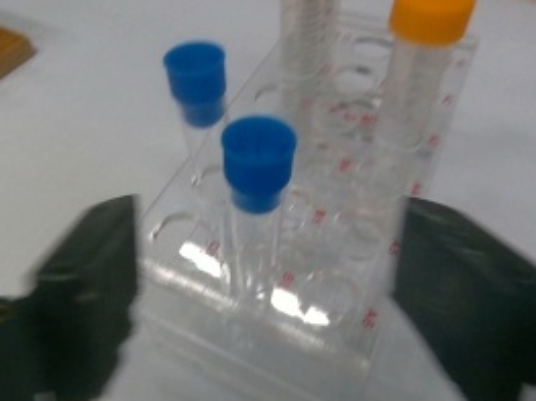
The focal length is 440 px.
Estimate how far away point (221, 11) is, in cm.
35.4
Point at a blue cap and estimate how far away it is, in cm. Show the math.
Location: (257, 139)
Edges: (259, 117), (259, 212)
Apparent size = 212 - 117 = 95 px
Real size ≈ 2.2 cm
Distance from the camera = focal length * real size / apparent size = 440 * 2.2 / 95 = 10.2 cm
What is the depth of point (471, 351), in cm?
7.1
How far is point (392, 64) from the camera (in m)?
0.136
